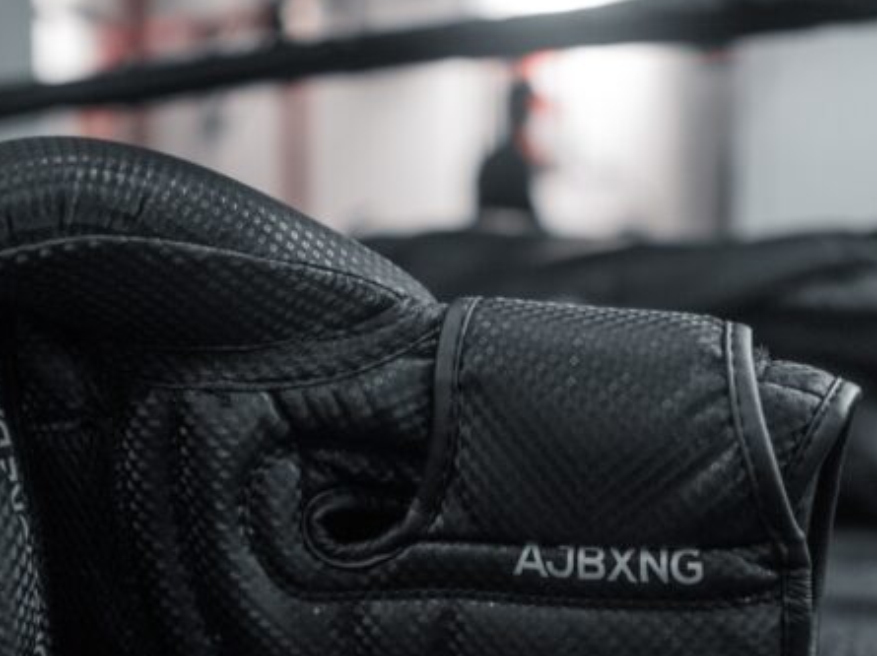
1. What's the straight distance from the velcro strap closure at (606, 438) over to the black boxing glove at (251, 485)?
9.6 cm
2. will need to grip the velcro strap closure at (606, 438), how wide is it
7.1 cm
